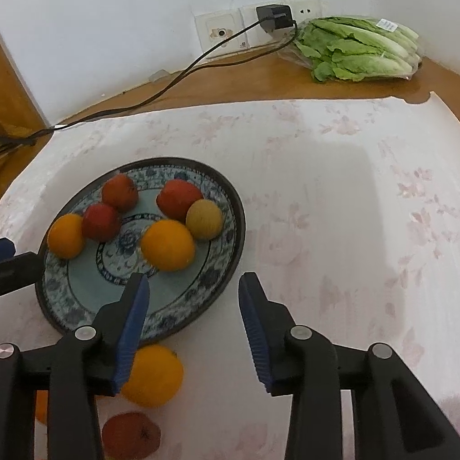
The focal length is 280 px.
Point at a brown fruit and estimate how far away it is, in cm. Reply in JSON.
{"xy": [120, 193], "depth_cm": 22.7}
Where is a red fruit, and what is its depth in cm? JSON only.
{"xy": [100, 225], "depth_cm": 20.7}
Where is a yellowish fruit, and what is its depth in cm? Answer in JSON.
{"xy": [165, 244], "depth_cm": 17.6}
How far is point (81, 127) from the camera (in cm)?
42.3
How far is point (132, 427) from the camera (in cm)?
10.8
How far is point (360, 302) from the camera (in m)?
0.145
